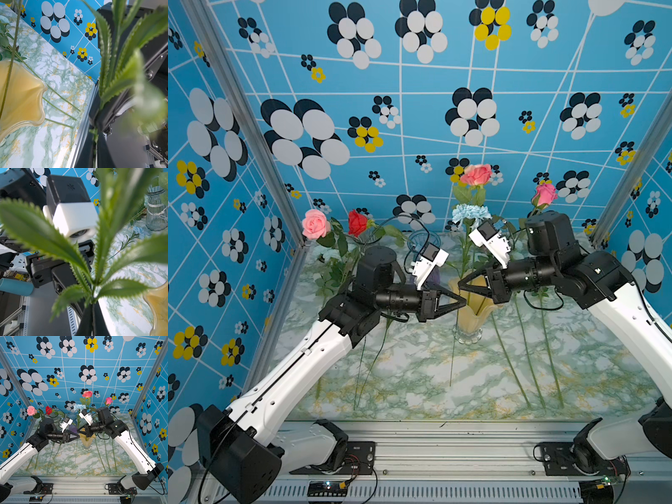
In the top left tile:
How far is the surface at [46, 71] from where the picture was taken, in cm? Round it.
Around 56 cm.
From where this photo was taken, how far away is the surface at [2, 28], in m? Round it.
Around 0.45 m.
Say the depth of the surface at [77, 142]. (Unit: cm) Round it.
Around 46 cm.
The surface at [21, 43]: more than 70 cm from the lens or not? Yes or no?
No.
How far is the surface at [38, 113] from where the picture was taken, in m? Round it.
Around 0.20 m.
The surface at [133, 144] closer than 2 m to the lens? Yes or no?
Yes.
